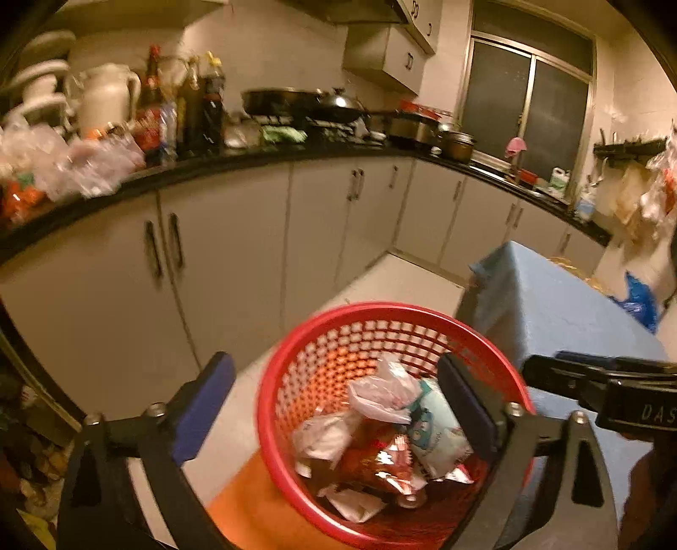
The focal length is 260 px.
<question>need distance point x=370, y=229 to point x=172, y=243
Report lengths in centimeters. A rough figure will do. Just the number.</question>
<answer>106</answer>
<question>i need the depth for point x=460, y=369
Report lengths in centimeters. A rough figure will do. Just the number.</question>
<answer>9</answer>
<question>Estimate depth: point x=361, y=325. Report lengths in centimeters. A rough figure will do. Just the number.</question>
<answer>23</answer>
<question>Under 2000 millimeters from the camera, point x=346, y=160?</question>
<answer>yes</answer>
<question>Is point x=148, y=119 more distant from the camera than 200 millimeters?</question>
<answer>yes</answer>
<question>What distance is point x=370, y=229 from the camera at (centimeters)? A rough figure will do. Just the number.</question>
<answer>136</answer>
